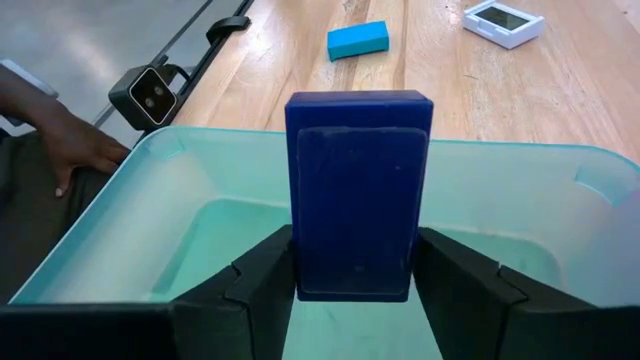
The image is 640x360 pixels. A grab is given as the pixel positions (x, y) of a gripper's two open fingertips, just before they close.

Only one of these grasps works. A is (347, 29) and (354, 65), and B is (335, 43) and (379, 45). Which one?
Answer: A

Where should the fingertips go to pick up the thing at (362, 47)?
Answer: [[322, 52], [395, 40]]

